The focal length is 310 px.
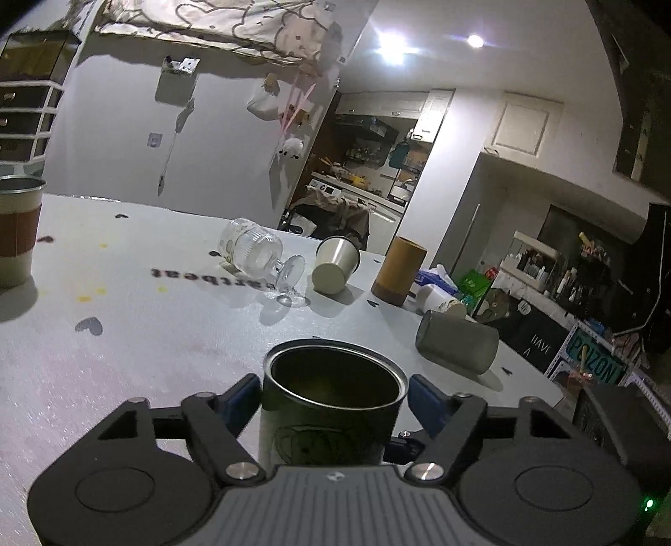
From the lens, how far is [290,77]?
1.04 metres

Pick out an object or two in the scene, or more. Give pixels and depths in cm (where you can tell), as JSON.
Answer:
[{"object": "grey cup", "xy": [457, 347], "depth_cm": 42.6}, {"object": "paper cup", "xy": [17, 235]}, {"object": "green printed tin cup", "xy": [331, 403]}, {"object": "brown cylinder", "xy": [399, 271], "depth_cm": 56.8}, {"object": "clear stemmed glass", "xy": [256, 252]}, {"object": "steel cup", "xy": [336, 265], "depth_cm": 47.9}]

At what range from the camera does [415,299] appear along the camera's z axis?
677mm

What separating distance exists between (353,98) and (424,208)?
184.7 cm

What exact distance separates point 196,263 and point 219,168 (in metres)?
0.91

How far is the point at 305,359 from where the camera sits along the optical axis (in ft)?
0.51

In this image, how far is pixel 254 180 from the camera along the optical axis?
48.55 inches

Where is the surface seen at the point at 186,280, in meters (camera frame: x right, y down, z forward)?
(-0.190, -0.033, 0.368)

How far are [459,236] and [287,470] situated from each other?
2123 millimetres

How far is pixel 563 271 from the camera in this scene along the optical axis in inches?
55.44

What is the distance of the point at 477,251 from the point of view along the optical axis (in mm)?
2122

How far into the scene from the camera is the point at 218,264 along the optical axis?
448 mm

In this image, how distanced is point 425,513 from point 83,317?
30.5cm

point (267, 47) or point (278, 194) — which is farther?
point (278, 194)

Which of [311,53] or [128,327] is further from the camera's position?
[311,53]

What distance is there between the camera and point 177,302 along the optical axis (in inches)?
12.43

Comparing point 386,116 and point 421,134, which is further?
point 386,116

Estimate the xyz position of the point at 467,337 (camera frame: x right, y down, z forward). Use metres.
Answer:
(0.191, 0.044, 0.421)
